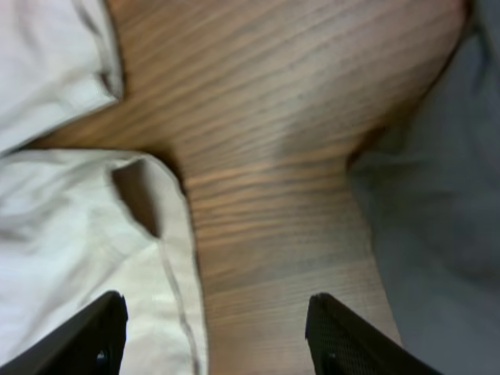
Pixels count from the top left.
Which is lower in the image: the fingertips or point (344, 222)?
The fingertips.
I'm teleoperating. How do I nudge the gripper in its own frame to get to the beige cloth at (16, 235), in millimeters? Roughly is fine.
185 millimeters left, then 99 millimeters down, then 189 millimeters forward.
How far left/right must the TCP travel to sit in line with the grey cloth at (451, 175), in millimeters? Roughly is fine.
115 millimeters right.
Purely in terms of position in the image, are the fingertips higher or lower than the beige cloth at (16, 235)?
Lower.
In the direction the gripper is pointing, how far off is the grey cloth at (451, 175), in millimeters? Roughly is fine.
~80 millimeters.
